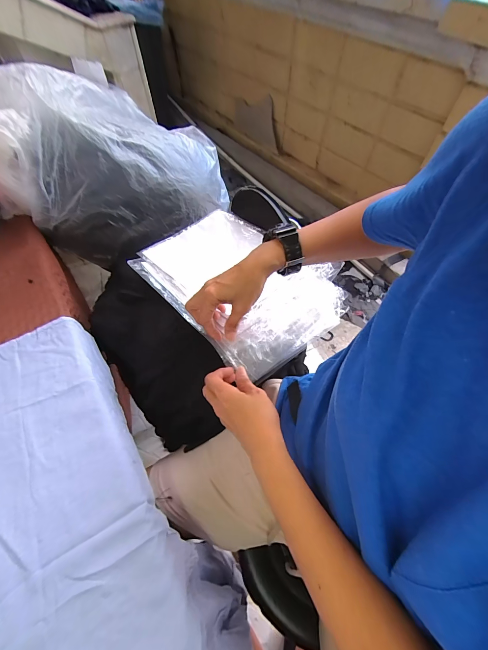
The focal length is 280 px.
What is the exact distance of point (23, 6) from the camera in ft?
2.083

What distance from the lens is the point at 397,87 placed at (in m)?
1.116

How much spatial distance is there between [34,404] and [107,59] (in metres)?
0.980

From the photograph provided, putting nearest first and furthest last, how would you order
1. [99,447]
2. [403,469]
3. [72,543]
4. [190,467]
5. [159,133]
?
[403,469]
[72,543]
[99,447]
[190,467]
[159,133]

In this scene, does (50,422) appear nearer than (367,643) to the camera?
No

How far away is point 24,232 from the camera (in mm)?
590

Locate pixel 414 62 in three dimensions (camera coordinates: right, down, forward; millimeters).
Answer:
(632, -974, 1036)

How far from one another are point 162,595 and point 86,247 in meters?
0.651

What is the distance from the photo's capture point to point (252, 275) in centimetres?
37.5

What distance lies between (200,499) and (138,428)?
2.145 ft

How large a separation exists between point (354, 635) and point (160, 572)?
211 mm

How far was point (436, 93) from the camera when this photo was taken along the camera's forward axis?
3.374 ft

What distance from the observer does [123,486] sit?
371 millimetres

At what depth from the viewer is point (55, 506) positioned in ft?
1.172

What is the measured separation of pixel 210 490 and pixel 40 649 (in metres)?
0.229

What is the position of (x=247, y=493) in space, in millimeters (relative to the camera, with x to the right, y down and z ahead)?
(6, 259, 430)

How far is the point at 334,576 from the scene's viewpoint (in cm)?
24.7

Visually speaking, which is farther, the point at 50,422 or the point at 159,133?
the point at 159,133

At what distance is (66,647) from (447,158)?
1.843ft

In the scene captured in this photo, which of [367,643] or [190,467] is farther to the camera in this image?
[190,467]

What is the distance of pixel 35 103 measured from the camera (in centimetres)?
48.7

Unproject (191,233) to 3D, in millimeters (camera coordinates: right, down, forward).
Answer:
(-112, -196, 597)

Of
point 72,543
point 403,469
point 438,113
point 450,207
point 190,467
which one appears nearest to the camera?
point 450,207
